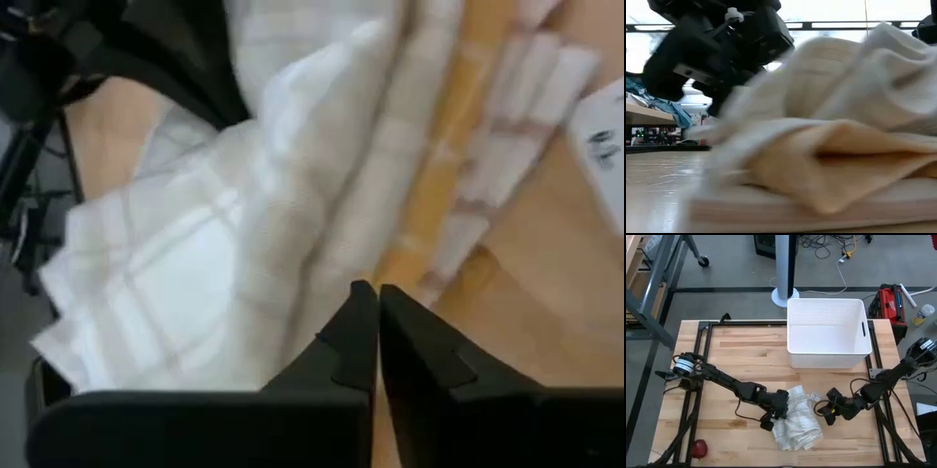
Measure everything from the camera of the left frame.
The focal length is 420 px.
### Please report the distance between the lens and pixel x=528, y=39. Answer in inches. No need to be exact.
Pixel x=528, y=39 sits about 6 in away.

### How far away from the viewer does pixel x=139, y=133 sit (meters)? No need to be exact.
It's about 0.40 m away.

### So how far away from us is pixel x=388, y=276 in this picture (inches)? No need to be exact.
I'd estimate 6 in.

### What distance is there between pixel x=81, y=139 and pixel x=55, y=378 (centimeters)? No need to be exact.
It's about 33 cm.

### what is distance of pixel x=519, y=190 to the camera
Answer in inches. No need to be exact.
I'd say 6 in.

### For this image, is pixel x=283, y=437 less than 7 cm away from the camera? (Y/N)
Y.

